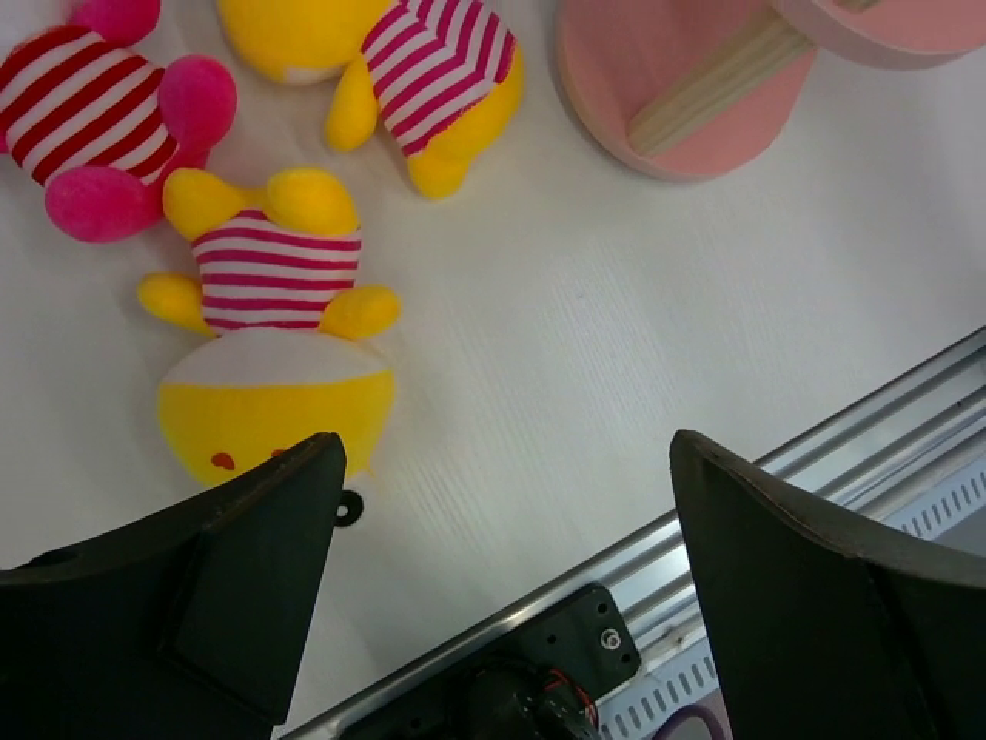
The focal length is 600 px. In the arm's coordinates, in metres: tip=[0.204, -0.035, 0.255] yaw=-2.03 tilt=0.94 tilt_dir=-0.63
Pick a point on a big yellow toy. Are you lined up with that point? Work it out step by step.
Big yellow toy: pixel (429, 68)
Where the gripper would land, going straight down: (424, 418)
Offset right in the image ≈ -0.006 m
Offset up in the image ≈ 0.183 m
Image right, in the arm's axes = (cos(yaw), sin(yaw)) = (cos(-2.03), sin(-2.03)) = (-0.443, -0.896)
Image up, in the arm's axes = (-sin(yaw), cos(yaw)) = (0.896, -0.443)
Move = offset right × image right + offset up × image up = -0.006 × (-0.443, -0.896) + 0.183 × (0.896, -0.443) = (0.167, -0.076) m
New position = tip + move = (0.204, -0.035) + (0.167, -0.076) = (0.371, -0.111) m
Distance to move = √(0.167² + (-0.076)²) = 0.183 m
Lined up (within 0.02 m)? 0.183 ≥ 0.02, so no
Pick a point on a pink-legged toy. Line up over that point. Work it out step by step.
Pink-legged toy: pixel (97, 122)
Where the gripper would land, going straight down: (424, 418)
Offset right in the image ≈ -0.164 m
Offset up in the image ≈ 0.145 m
Image right, in the arm's axes = (cos(yaw), sin(yaw)) = (cos(-2.03), sin(-2.03)) = (-0.443, -0.896)
Image up, in the arm's axes = (-sin(yaw), cos(yaw)) = (0.896, -0.443)
Move = offset right × image right + offset up × image up = -0.164 × (-0.443, -0.896) + 0.145 × (0.896, -0.443) = (0.203, 0.083) m
New position = tip + move = (0.204, -0.035) + (0.203, 0.083) = (0.407, 0.048) m
Distance to move = √(0.203² + 0.083²) = 0.219 m
Lined up already (within 0.02 m)? 0.219 ≥ 0.02, so no
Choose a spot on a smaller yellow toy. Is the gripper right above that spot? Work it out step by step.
Smaller yellow toy: pixel (285, 373)
Where the gripper would land, going straight down: (424, 418)
Offset right in the image ≈ -0.074 m
Offset up in the image ≈ 0.024 m
Image right, in the arm's axes = (cos(yaw), sin(yaw)) = (cos(-2.03), sin(-2.03)) = (-0.443, -0.896)
Image up, in the arm's axes = (-sin(yaw), cos(yaw)) = (0.896, -0.443)
Move = offset right × image right + offset up × image up = -0.074 × (-0.443, -0.896) + 0.024 × (0.896, -0.443) = (0.054, 0.056) m
New position = tip + move = (0.204, -0.035) + (0.054, 0.056) = (0.258, 0.021) m
Distance to move = √(0.054² + 0.056²) = 0.078 m
Lined up (within 0.02 m)? 0.078 ≥ 0.02, so no
